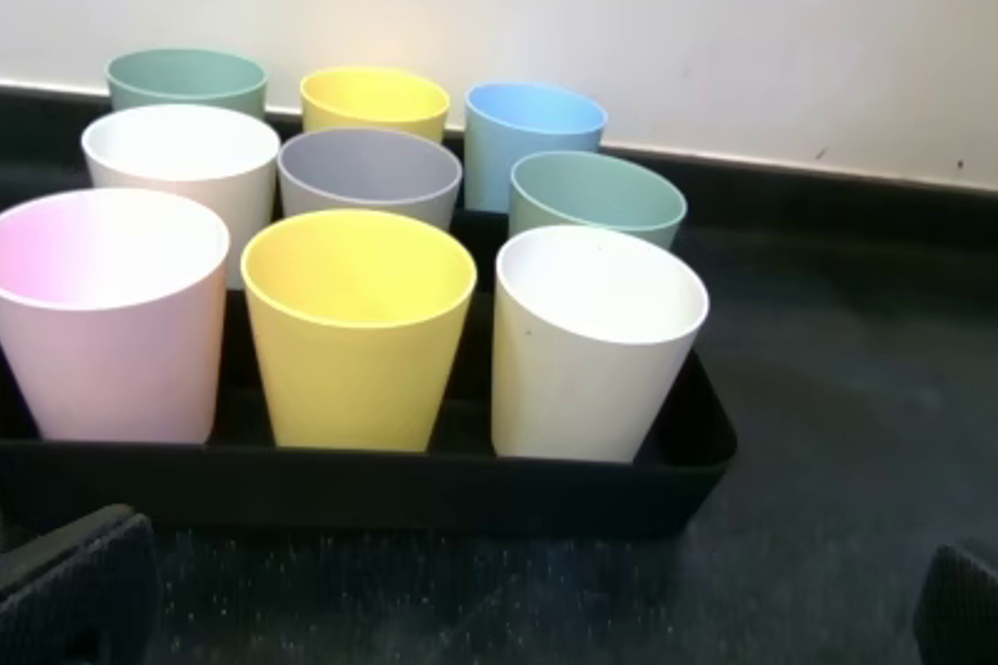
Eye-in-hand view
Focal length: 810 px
To grab the pink cup near (98, 264) from the side while staying clear of the yellow cup near (356, 274), approach from its left or right side, camera's view? Left
Suppose an object were set at the exact midpoint of the yellow cup near (356, 274) and the pink cup near (98, 264). Would it show up right of the yellow cup near (356, 274) in the image? No
For someone facing the lens head-on, which arm, right or left, could reach the tray near (247, 485) without crossing their body? Right
In OpenGL-style texture coordinates with v = 0 at the bottom of the image, which has the greater v, the pink cup near (98, 264) or the white cup near (184, 150)? The white cup
